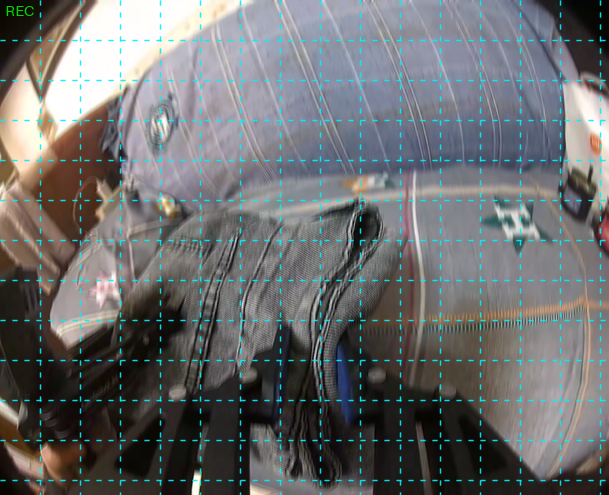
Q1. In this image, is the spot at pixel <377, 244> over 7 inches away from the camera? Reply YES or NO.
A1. NO.

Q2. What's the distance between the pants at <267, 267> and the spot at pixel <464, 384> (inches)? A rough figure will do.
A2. About 7 inches apart.

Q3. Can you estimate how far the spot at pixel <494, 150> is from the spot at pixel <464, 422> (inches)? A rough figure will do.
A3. approx 17 inches

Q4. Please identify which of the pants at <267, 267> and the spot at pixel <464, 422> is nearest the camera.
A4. Should be the spot at pixel <464, 422>.

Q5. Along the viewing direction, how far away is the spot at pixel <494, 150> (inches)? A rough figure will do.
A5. Depth: 11 inches.

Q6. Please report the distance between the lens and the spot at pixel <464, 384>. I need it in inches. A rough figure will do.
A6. It's roughly 6 inches from the lens.

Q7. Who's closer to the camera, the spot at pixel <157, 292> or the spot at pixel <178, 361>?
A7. That would be the spot at pixel <178, 361>.

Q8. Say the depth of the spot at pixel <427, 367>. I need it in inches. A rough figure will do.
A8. About 6 inches from the camera.

